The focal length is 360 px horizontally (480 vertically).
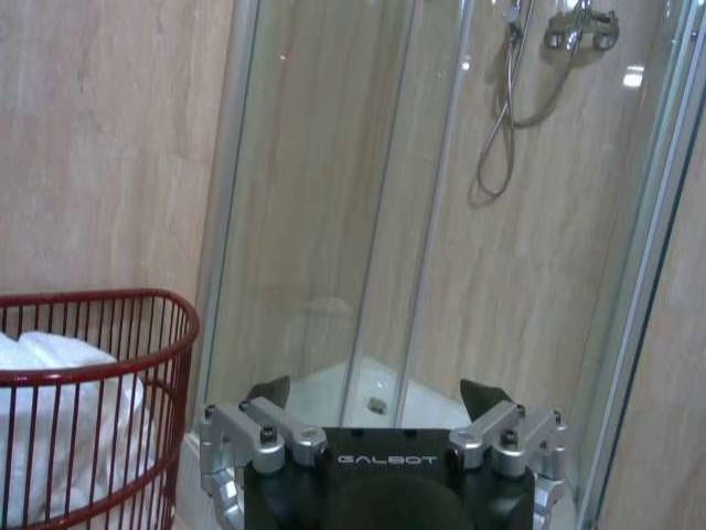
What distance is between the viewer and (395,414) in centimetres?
60.7

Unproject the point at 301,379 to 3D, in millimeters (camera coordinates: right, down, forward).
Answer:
(-100, 152, 665)

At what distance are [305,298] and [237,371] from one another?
0.207 metres

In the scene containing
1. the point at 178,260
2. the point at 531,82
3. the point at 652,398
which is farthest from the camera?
the point at 531,82

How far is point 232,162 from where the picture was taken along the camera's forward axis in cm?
73.9

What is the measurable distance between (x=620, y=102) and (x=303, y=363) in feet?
3.433

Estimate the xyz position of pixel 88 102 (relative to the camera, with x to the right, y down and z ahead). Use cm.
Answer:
(-40.2, -18.8, 54.3)

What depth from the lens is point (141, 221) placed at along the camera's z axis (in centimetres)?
63.9

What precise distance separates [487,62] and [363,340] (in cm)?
96.3

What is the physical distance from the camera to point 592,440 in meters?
0.826

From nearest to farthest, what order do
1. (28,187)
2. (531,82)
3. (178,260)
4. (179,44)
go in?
1. (28,187)
2. (179,44)
3. (178,260)
4. (531,82)

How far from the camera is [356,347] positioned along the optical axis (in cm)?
61.1

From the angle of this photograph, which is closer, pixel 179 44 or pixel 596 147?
pixel 179 44

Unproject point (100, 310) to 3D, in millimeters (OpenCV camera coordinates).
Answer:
(-432, 53, 609)

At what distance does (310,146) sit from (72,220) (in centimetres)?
38.8

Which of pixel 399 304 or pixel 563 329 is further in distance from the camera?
pixel 563 329

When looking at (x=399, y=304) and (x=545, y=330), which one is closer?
(x=399, y=304)

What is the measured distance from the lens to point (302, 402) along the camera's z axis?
661 millimetres

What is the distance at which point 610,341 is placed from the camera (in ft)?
2.818

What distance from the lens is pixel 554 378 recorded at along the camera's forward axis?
44.48 inches

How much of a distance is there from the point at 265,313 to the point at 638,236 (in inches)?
33.08

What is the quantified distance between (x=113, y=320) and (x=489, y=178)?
111.4 centimetres

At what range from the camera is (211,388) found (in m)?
0.775
